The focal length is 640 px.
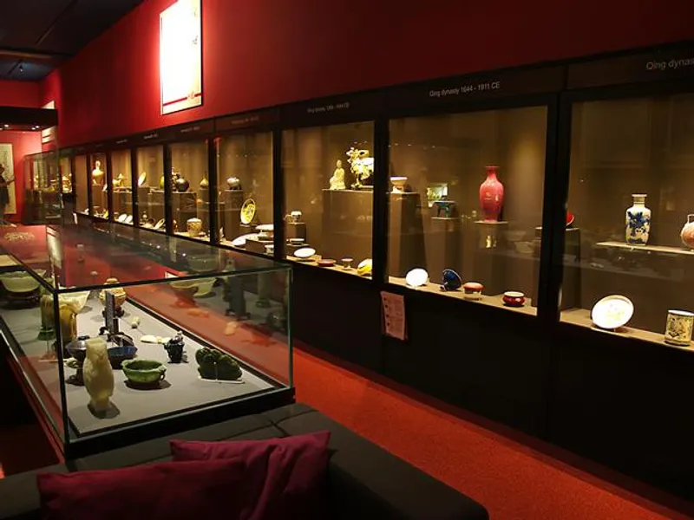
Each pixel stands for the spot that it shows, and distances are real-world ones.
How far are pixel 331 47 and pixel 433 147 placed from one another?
110cm

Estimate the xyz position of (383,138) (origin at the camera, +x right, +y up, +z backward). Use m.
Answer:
(0.22, 0.75, -3.96)

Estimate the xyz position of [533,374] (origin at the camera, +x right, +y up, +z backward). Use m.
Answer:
(0.94, -0.58, -3.22)

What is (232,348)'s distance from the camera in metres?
2.31

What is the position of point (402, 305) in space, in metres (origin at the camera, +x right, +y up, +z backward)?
(0.34, -0.28, -3.93)

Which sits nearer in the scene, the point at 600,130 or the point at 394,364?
the point at 600,130

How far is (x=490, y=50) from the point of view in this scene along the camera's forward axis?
3.32 meters

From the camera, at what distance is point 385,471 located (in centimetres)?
157

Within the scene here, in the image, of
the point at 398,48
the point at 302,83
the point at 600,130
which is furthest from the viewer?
the point at 302,83

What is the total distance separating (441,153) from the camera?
13.3 feet

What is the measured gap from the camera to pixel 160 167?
24.7 ft

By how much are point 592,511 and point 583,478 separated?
0.28 m

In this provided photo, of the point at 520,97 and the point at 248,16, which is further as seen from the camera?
the point at 248,16

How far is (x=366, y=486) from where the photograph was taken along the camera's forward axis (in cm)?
151

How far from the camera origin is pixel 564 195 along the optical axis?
2.97 m

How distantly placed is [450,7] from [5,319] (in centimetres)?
275

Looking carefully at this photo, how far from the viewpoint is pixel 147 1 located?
24.9 feet

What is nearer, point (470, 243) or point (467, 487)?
point (467, 487)

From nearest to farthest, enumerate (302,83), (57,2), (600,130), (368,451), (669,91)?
1. (368,451)
2. (669,91)
3. (600,130)
4. (302,83)
5. (57,2)

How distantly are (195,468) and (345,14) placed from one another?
3583mm

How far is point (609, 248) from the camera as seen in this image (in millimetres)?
3172

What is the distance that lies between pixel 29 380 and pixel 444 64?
2617 millimetres

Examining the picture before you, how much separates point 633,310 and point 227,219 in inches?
157
